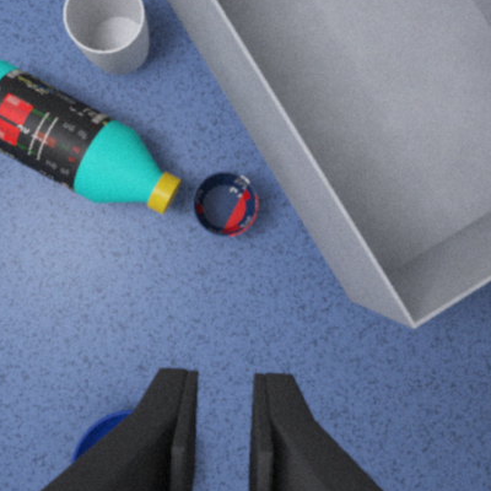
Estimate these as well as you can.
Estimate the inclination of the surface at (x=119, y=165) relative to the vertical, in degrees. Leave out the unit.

60

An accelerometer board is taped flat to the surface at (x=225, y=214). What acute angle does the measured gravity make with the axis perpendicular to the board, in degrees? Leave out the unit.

0

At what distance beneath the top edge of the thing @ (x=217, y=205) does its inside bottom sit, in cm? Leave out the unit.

3.5

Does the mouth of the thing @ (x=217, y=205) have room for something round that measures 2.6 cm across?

yes

